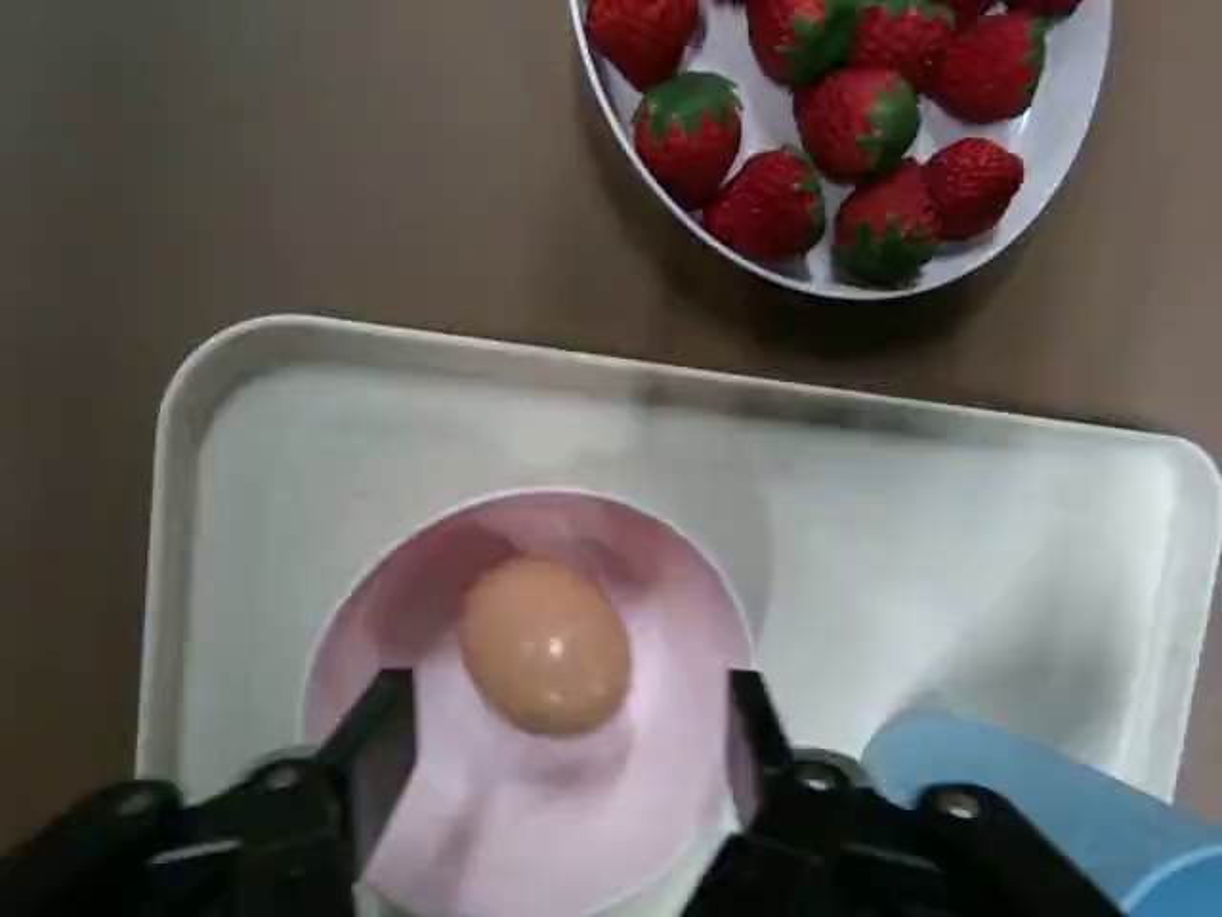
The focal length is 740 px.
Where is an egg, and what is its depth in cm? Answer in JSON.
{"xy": [545, 644], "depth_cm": 16.8}
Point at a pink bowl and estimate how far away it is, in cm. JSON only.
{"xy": [640, 805], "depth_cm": 22.7}
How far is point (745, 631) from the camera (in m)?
0.207
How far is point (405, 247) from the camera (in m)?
0.215
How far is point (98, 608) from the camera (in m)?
0.203
